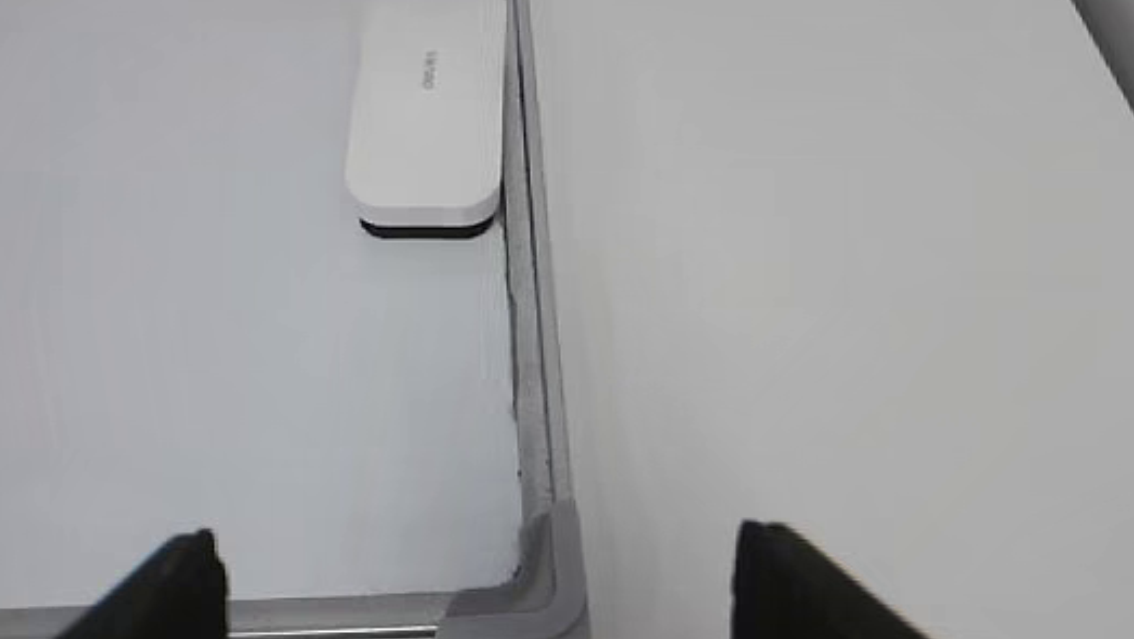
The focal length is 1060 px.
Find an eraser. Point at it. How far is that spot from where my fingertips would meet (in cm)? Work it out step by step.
Where the fingertips would meet: at (473, 597), depth ≈ 12.1 cm
Eraser: at (427, 113), depth ≈ 42.6 cm
Ahead = object depth - fingertip depth = 42.6 - 12.1 = 30.5 cm
Right of the fingertips ≈ -2.1 cm
Down from the fingertips ≈ -13.0 cm
Total distance = √(ahead² + right² + down²) = √(30.5² + (-2.1)² + (-13.0)²) = 33.2 cm
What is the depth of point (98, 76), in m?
0.483
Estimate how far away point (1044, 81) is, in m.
0.475
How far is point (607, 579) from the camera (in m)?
0.344
